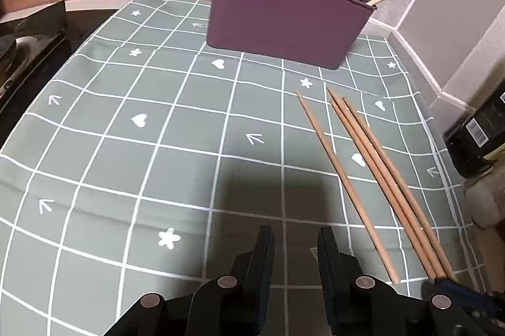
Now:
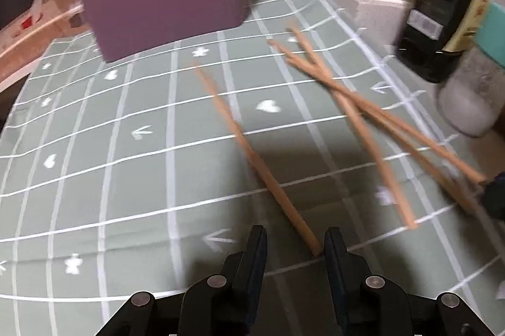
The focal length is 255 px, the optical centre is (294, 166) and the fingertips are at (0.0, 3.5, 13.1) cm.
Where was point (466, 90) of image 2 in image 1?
[488, 194]
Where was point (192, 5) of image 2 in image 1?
[310, 36]
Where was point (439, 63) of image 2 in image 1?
[474, 165]
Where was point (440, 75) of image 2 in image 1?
[471, 173]
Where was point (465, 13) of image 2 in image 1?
out of view
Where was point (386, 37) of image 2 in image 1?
[441, 127]
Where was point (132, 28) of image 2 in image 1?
[250, 29]
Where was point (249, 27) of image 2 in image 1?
[343, 74]
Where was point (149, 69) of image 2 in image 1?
[257, 77]
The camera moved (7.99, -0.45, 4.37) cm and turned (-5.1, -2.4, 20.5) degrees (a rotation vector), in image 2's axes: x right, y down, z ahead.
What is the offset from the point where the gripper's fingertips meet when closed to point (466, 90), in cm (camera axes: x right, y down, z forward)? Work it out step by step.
Match in image 1: (488, 194)
Lens distortion: too large to triangulate
Depth by eye ≈ 17.1 cm
Right of the camera ≈ 14.5 cm
Down from the camera ≈ -6.4 cm
Offset = (right, down, depth) − fingertips = (14.5, -6.4, 17.1) − (0.0, 3.5, 13.1) = (14.5, -9.9, 4.0) cm
Is that point where the fingertips would close? no
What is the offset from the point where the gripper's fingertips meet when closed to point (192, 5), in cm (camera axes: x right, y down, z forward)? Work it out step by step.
Match in image 1: (310, 36)
Lens distortion: too large to triangulate
Depth by eye ≈ 21.8 cm
Right of the camera ≈ -11.0 cm
Down from the camera ≈ -17.4 cm
Offset = (right, down, depth) − fingertips = (-11.0, -17.4, 21.8) − (0.0, 3.5, 13.1) = (-11.0, -20.9, 8.7) cm
Is that point where the fingertips would close? no
